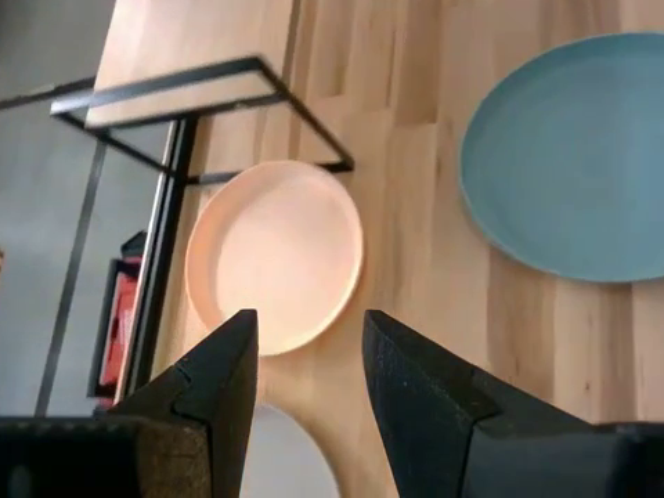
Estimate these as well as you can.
**Question:** If the camera panned right, would the blue plate at (587, 152)'s distance from the centre of the view grow?
**Answer:** no

**Question:** For the quickest grab of the blue plate at (587, 152), should the gripper parked at the left or right edge of the picture be used?
**Answer:** right

